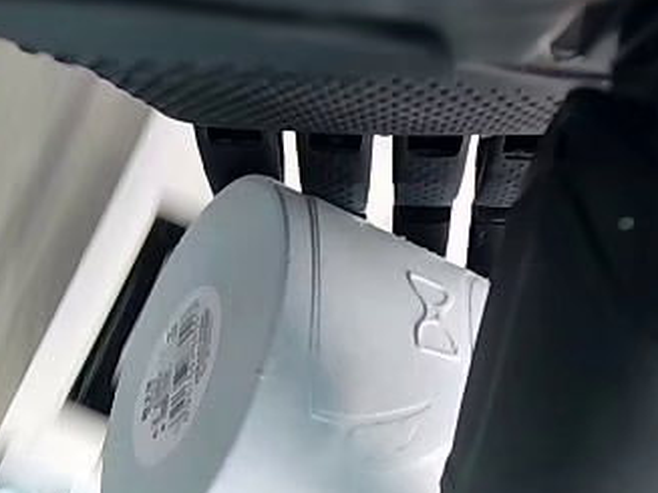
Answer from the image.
Input: Determine whether the sticker seen at x=176, y=373 is located at a distance greater than 5cm from the camera.
Output: yes
Input: What's the camera depth reading for the cup seen at x=331, y=351 (centimeters)?
Output: 9.1
Input: What's the depth to the spot at x=433, y=292 (centimeters)?
Output: 10.8
Input: How much is the distance from the spot at x=326, y=238 to the spot at x=127, y=479 (centimeters)?
Output: 6.0
